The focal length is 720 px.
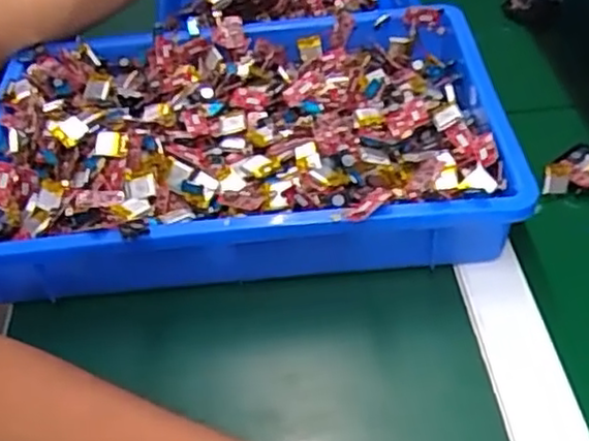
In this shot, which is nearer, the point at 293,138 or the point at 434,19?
the point at 293,138

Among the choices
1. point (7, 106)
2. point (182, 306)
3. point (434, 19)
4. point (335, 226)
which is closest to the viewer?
point (335, 226)

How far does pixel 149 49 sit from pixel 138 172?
0.521 ft

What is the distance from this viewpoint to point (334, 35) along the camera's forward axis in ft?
1.90

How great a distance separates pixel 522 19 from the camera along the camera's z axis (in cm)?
68.7

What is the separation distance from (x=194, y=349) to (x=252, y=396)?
0.06 meters

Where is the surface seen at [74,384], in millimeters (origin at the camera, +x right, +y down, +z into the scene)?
(-112, 83, 362)

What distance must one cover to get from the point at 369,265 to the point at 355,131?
96mm

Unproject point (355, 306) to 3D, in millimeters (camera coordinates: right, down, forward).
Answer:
(39, 54, 454)

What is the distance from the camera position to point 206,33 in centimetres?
58.1

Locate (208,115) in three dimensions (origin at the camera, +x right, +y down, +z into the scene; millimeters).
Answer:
(-64, -78, 533)

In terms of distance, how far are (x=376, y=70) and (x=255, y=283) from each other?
191mm

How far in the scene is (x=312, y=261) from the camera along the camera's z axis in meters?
0.46

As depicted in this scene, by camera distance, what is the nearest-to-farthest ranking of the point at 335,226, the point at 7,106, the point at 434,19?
the point at 335,226, the point at 7,106, the point at 434,19

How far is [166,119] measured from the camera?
0.53 meters

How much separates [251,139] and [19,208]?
0.17m

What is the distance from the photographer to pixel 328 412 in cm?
40.3

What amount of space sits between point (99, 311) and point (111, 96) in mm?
180

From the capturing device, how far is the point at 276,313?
1.501ft

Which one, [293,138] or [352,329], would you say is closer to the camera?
[352,329]

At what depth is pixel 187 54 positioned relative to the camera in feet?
1.92

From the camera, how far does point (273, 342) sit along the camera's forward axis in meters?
0.45

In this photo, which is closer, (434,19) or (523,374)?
(523,374)
